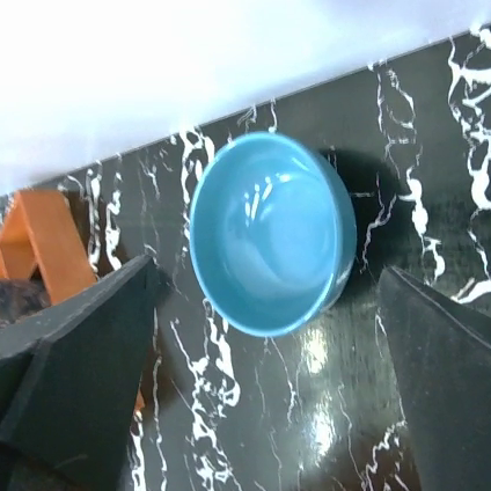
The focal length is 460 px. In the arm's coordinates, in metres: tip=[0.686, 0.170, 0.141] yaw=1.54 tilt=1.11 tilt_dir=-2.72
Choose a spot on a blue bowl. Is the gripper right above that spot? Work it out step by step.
Blue bowl: at (272, 225)
Going straight down, the gripper lands at: (419, 264)
Offset right in the image ~ -0.094 m
Offset up in the image ~ 0.024 m
Image right, in the arm's axes = (cos(yaw), sin(yaw)) = (cos(1.54), sin(1.54)) = (0.031, 1.000)
Image up, in the arm's axes = (-sin(yaw), cos(yaw)) = (-1.000, 0.031)
Move = offset right * image right + offset up * image up = -0.094 * (0.031, 1.000) + 0.024 * (-1.000, 0.031) = (-0.027, -0.093) m
Goal = tip + move = (0.686, 0.170) + (-0.027, -0.093) = (0.659, 0.077) m
Length of the move = sqrt((-0.027)**2 + (-0.093)**2) = 0.097 m
Lined up (within 0.02 m)? 0.097 >= 0.02, so no
